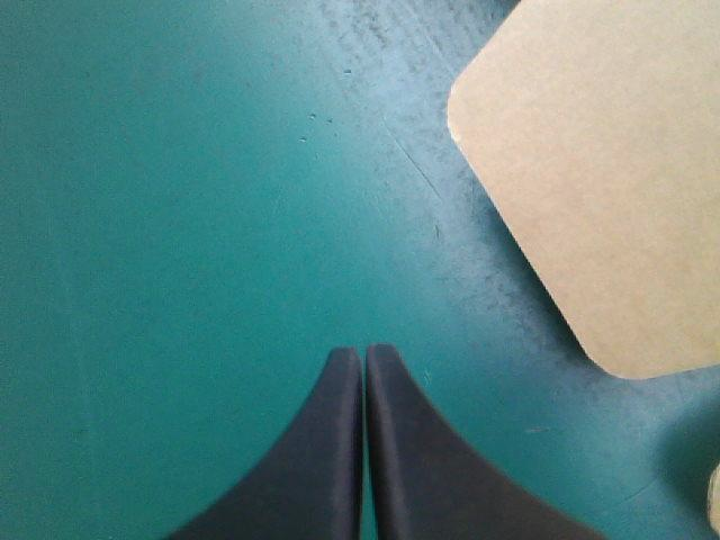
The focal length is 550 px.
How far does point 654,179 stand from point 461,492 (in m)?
0.135

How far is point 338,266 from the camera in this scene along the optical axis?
11.15 inches

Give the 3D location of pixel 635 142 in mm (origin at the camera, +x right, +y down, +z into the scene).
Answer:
(83, -30, 166)

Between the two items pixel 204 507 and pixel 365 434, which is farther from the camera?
pixel 204 507

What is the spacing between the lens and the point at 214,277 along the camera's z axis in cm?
30.2

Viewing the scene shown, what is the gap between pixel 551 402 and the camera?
245 mm

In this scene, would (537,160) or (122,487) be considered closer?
(537,160)

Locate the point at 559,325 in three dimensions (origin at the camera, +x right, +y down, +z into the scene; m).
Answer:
(0.091, 0.037, 0.249)

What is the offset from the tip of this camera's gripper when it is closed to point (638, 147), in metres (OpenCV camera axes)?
(0.082, -0.060, 0.046)

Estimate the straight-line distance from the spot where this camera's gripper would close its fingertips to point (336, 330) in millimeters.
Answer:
158

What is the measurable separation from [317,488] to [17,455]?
323 millimetres

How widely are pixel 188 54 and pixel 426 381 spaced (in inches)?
9.14

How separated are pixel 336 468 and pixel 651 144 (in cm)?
13.9

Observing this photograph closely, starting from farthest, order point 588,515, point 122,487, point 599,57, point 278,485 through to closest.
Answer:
1. point 122,487
2. point 588,515
3. point 599,57
4. point 278,485

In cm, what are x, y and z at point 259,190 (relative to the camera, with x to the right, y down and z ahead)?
(-5.2, -2.8, 30.3)

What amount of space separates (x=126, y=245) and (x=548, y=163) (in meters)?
0.239

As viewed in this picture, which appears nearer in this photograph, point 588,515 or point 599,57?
point 599,57

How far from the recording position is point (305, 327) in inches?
11.12

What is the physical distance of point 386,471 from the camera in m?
0.074

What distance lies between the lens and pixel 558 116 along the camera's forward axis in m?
0.178

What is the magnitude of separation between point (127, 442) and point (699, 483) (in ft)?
0.886

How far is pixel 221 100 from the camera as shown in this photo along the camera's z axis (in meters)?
0.320

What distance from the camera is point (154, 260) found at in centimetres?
31.4

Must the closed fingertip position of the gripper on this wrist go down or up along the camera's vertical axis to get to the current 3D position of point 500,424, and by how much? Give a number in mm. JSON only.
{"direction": "down", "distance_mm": 50}

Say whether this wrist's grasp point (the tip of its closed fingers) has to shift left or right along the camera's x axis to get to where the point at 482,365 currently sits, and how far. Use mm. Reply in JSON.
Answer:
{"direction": "right", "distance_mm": 56}

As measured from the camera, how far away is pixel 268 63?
0.315 m

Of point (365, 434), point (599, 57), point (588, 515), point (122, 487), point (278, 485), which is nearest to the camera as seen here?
point (278, 485)
